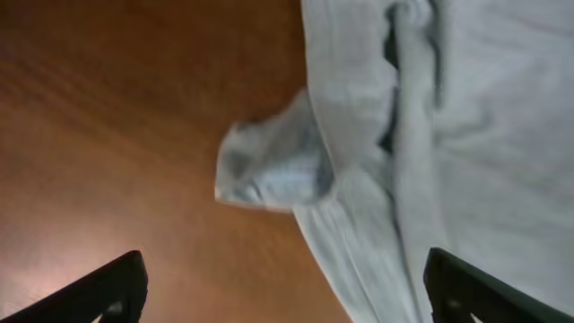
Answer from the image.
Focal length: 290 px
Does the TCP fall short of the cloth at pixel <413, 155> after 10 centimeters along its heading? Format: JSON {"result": false}
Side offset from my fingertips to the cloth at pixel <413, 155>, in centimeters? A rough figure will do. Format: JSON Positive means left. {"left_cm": -7}
